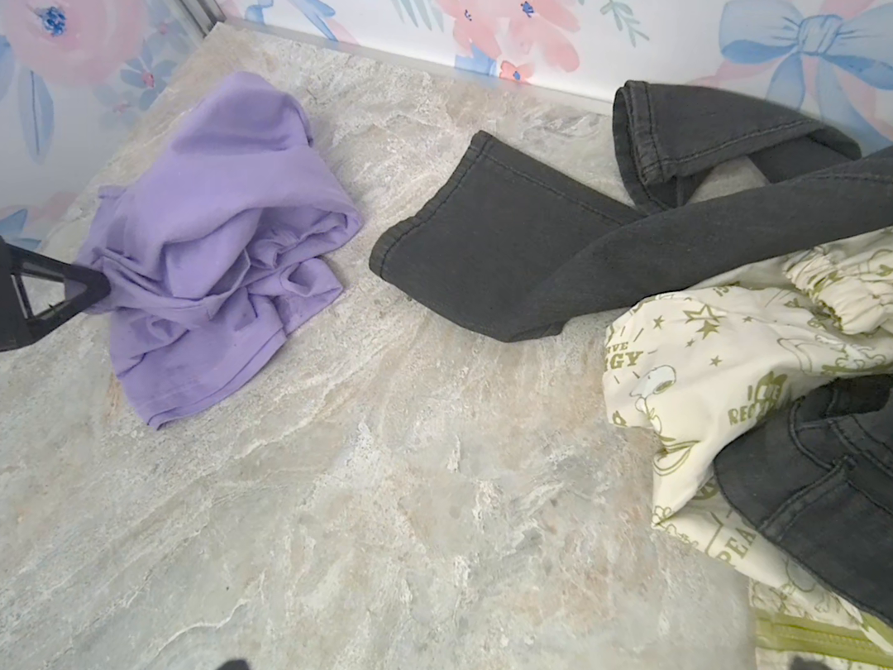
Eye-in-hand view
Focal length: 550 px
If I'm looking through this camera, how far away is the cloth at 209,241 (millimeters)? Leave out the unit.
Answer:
426
